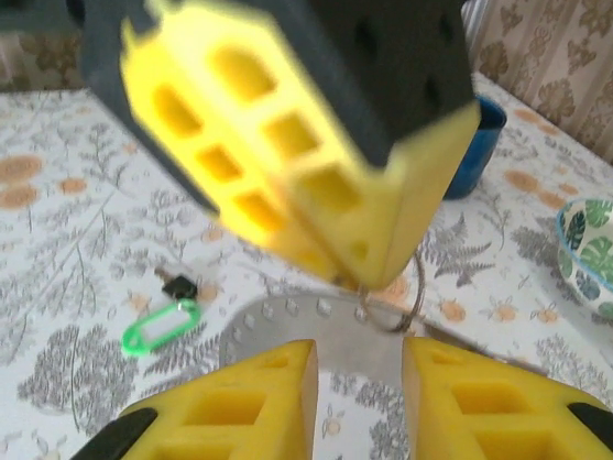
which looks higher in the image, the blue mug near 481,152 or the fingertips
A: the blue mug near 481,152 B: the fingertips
A

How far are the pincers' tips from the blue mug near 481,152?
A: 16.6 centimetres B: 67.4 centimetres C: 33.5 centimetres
C

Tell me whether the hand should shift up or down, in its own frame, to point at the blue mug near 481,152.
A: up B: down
B

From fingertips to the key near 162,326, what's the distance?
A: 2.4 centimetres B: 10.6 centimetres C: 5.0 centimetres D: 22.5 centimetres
D

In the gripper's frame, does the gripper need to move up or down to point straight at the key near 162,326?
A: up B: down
B

